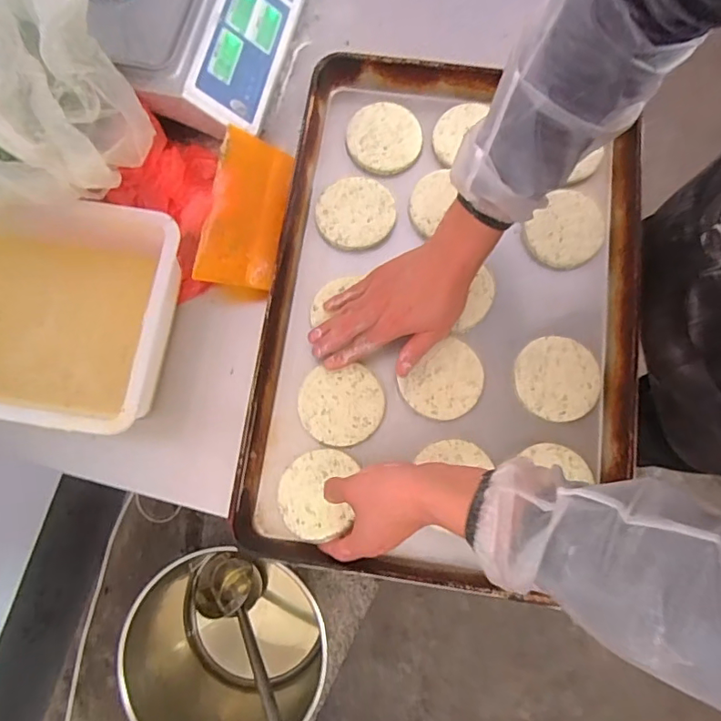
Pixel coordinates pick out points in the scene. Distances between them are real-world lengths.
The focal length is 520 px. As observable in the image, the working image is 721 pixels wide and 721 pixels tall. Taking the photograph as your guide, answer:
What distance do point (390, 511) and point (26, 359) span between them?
46.2 centimetres

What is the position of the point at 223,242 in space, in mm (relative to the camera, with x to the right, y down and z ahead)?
(-157, -135, 600)

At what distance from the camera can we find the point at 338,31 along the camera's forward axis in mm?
723

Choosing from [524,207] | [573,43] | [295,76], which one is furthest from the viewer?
[295,76]

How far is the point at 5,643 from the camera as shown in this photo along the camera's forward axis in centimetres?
105.3

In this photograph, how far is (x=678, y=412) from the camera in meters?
0.68

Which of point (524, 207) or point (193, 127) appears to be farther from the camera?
point (193, 127)

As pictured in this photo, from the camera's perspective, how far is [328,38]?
71.9cm

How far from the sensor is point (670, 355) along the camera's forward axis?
0.67 meters

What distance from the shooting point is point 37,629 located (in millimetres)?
1127

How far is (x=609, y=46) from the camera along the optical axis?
375 mm

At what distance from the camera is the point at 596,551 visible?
34.5cm

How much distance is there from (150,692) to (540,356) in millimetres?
978

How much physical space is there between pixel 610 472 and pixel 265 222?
1.581 ft

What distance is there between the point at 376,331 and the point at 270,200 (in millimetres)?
213

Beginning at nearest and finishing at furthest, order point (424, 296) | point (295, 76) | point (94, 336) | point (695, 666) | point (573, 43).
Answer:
1. point (695, 666)
2. point (573, 43)
3. point (424, 296)
4. point (94, 336)
5. point (295, 76)

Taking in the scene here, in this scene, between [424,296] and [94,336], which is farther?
[94,336]

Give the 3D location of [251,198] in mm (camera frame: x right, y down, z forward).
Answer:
(-129, -192, 619)

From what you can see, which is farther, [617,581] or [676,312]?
[676,312]

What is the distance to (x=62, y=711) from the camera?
1.26 meters

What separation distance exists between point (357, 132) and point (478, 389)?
0.36 meters

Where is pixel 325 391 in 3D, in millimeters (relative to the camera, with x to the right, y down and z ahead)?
(-39, 35, 590)

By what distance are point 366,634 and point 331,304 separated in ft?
3.19
